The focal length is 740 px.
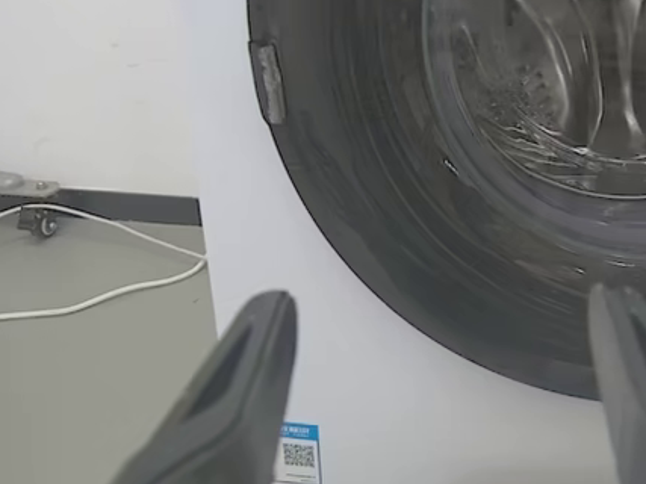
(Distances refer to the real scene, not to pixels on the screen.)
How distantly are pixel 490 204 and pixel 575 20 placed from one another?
0.434 ft

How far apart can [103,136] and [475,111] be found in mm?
872

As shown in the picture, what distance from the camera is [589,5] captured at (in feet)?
1.49

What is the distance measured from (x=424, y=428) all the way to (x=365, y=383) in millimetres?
64

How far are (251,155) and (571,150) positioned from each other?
0.22 m

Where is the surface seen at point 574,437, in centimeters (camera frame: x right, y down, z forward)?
(19.9, 15.9, 56.8)

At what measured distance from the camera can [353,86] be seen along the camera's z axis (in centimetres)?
44.7

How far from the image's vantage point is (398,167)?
464mm

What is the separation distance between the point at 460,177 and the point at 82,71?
2.819ft

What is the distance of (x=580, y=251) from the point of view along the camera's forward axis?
1.591 ft

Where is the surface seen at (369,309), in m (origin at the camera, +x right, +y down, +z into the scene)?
(0.034, 0.050, 0.551)

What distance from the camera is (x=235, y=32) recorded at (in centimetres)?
46.6

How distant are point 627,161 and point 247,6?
0.27m

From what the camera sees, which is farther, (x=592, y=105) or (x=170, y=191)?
(x=170, y=191)

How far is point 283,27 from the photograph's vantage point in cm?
42.9

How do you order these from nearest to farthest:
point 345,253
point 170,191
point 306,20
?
point 306,20 → point 345,253 → point 170,191

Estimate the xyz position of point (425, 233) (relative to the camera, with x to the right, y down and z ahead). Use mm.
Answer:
(65, -5, 473)

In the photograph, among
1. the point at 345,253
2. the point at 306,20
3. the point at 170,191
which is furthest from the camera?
the point at 170,191

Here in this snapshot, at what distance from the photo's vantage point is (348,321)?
56.1 centimetres

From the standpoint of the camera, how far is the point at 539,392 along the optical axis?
0.55m

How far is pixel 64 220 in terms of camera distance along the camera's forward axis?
1.31m
